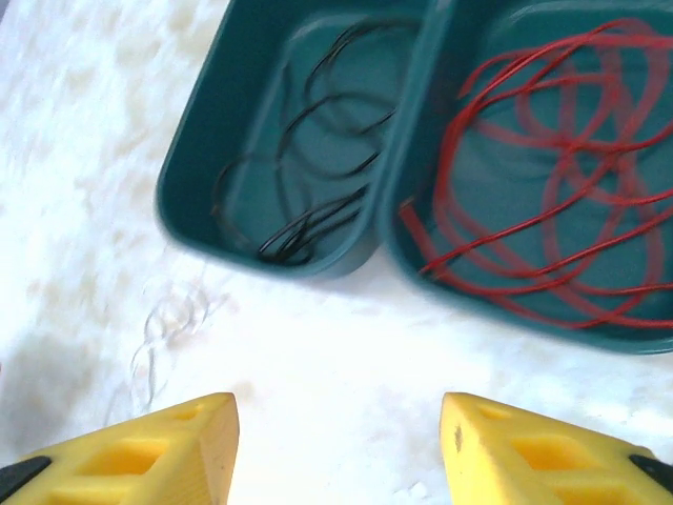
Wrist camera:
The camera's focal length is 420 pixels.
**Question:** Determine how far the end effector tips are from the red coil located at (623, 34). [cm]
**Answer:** Roughly 30.4 cm.

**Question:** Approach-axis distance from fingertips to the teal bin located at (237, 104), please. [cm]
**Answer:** It's 28.5 cm.

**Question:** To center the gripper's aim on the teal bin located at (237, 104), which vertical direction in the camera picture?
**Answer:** Up, toward the teal bin located at (237, 104).

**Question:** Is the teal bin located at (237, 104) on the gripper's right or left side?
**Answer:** Should be left.

